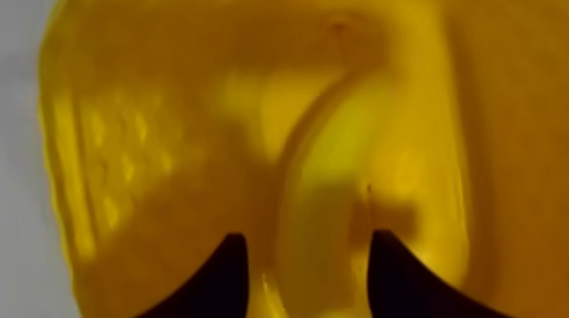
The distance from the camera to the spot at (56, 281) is 25.6 cm.
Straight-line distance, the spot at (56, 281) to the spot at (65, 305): 1.8 cm.
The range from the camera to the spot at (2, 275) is 26.9 cm.
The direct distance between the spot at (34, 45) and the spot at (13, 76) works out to 2.9 cm.
